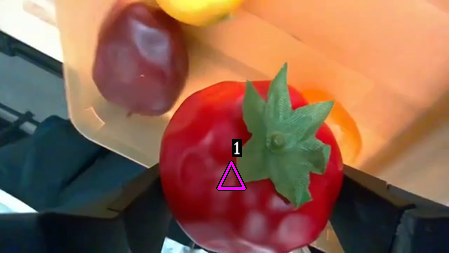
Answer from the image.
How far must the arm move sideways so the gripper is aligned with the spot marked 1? left: 1.0 centimeters
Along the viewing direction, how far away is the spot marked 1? 6.8 centimeters
